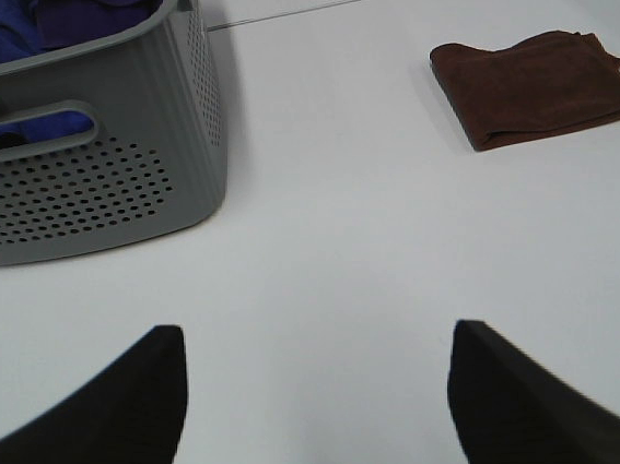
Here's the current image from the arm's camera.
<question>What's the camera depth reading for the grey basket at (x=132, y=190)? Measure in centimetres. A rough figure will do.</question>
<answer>about 42 centimetres</answer>
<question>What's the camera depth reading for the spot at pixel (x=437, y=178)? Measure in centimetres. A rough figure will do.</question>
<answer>about 48 centimetres</answer>
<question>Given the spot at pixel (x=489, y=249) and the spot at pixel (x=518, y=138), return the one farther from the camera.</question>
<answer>the spot at pixel (x=518, y=138)</answer>
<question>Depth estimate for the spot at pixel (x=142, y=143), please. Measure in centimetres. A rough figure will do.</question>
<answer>about 39 centimetres</answer>
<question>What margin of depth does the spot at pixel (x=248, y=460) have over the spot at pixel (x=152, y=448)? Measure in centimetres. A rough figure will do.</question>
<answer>about 25 centimetres</answer>
